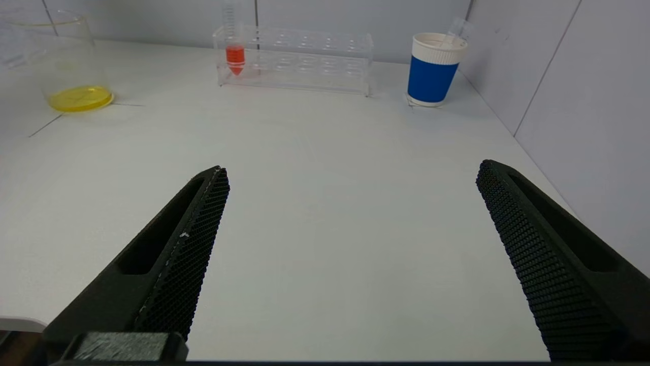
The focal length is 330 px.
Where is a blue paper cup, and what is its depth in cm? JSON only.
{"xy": [436, 57], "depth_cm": 45.4}
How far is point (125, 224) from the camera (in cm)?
28.1
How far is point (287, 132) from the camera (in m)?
0.418
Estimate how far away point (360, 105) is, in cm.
49.4
